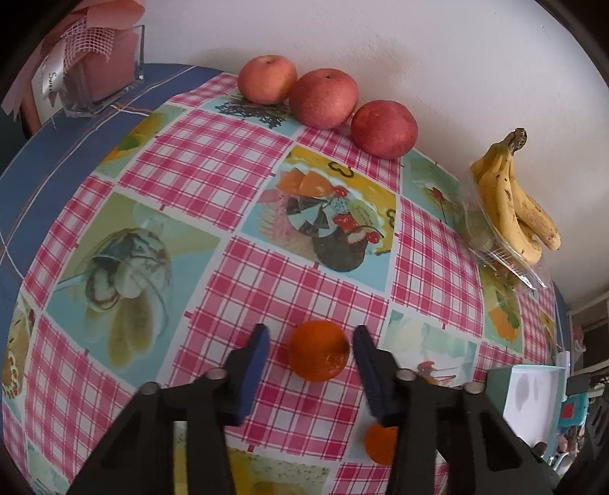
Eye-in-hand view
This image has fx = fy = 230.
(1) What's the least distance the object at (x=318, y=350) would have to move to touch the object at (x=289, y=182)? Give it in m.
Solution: 0.102
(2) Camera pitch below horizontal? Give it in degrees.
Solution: 60
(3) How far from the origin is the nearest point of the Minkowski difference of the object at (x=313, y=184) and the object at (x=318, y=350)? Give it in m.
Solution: 0.103
